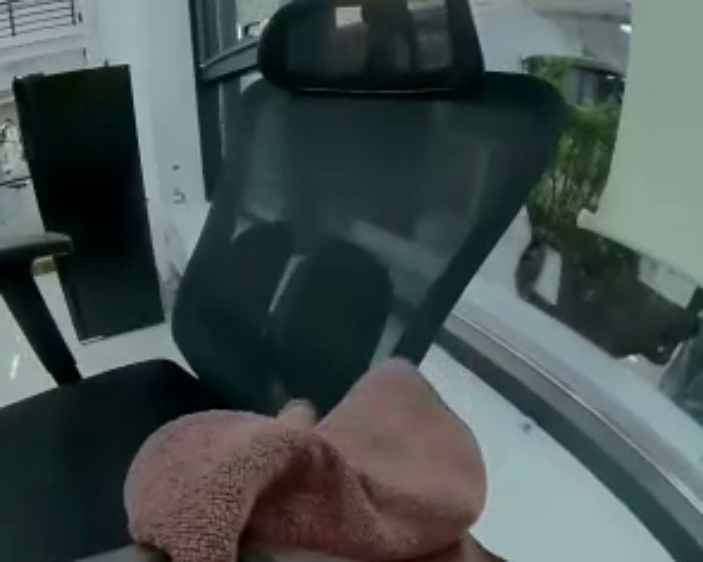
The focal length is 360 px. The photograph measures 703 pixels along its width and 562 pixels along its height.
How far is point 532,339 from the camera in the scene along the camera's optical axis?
2.717ft

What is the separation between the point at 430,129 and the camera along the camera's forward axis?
48.0 centimetres

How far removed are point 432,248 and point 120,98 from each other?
1.19m

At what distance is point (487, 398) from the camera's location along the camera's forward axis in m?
0.68

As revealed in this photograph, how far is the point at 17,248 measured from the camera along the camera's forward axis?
1.191ft

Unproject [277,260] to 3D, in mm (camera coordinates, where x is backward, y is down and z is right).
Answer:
(-544, -32, -109)

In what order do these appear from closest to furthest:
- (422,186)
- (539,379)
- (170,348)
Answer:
(422,186), (539,379), (170,348)

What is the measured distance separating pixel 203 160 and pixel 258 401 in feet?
5.45

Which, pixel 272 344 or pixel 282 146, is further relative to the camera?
pixel 282 146

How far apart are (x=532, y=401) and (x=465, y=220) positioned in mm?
397

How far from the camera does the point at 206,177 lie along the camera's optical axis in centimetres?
184.5

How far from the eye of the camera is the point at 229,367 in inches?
21.53

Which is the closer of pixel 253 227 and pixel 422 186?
pixel 422 186

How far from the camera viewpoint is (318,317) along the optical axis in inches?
19.33

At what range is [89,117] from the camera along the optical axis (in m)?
0.98

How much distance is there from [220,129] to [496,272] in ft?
4.79

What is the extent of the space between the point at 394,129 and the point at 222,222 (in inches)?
12.47

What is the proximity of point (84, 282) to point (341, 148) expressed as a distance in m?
1.19

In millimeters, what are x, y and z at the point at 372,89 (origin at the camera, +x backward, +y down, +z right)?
(-521, -273, 41)

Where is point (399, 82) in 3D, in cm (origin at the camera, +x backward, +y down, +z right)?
(-49.6, -26.8, 7.5)

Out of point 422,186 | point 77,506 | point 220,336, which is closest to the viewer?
point 77,506

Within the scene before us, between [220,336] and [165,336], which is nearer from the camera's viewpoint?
[220,336]

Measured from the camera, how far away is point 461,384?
0.71m
